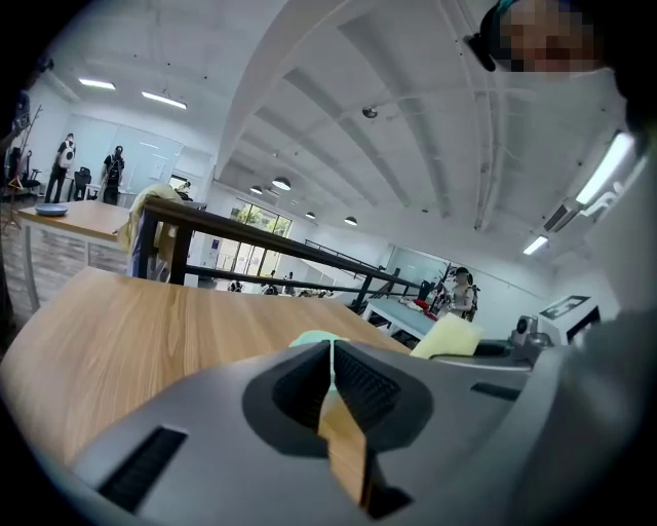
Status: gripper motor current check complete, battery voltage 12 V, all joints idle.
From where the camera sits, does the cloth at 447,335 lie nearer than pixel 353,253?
Yes.
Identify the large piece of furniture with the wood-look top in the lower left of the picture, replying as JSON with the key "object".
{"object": "table"}
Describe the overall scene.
A grey gripper is seen up close in a large, bright white room with ceiling lights and tall windows at the back. Wood-topped tables and a dark railing stand beyond it, with humanoid figures in the background. A person with a blurred face is partly visible at the upper right.
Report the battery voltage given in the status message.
The battery voltage is 12 V.
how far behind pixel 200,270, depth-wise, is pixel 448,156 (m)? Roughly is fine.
1.6 meters.
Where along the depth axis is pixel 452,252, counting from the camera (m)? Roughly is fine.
4.2 meters.
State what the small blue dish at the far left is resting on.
A light wooden tabletop
